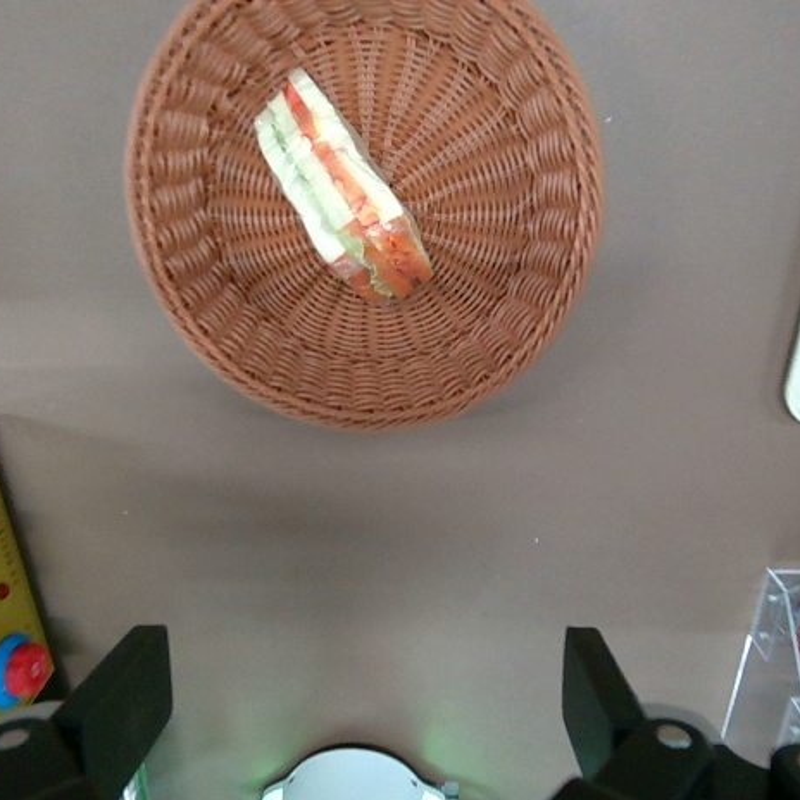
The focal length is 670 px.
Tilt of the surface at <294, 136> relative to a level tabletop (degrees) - 47°
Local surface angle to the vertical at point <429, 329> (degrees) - 88°
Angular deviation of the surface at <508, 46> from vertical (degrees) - 30°
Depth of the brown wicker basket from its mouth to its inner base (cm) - 4.3 cm
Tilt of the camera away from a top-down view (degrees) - 21°
